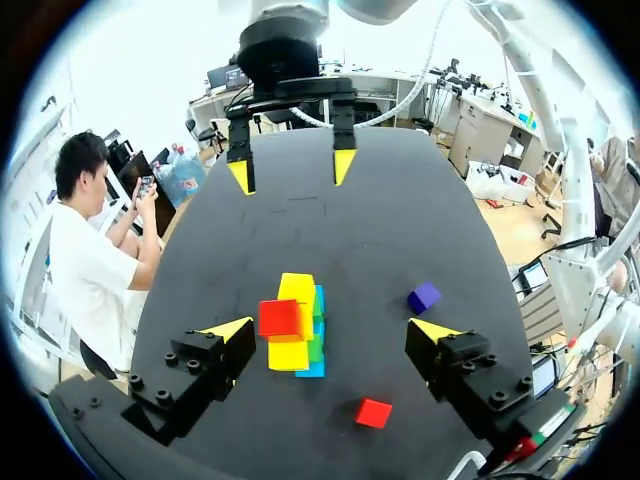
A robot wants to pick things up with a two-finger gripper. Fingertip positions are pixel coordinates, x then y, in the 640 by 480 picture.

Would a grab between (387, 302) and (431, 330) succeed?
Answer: No

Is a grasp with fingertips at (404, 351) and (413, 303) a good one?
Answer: No

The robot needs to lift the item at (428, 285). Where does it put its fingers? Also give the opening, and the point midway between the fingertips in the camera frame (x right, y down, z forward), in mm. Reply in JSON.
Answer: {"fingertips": [[404, 282], [436, 319]], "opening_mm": 71, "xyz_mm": [126, 78, 265]}

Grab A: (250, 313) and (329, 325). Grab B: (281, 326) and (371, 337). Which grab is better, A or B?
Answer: A

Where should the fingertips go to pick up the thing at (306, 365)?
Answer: [[249, 310], [332, 324]]

